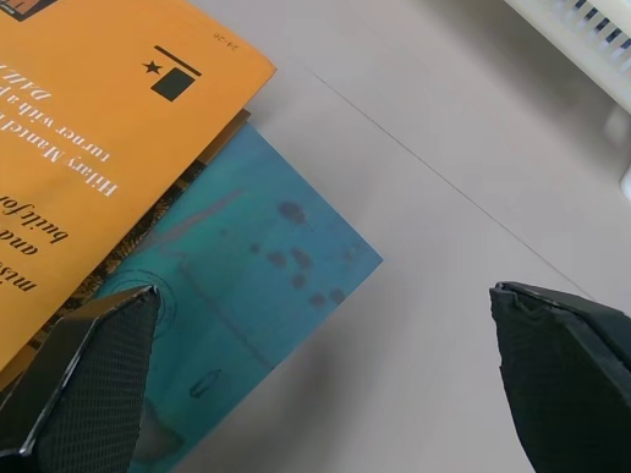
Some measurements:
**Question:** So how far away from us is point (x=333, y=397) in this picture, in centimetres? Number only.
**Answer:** 17.9

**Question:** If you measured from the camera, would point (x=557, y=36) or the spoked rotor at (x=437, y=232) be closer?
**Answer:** Can't see any spoked rotor

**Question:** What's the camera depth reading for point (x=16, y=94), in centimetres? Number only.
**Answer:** 13.6

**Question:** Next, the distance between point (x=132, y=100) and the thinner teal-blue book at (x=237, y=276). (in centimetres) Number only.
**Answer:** 6.6

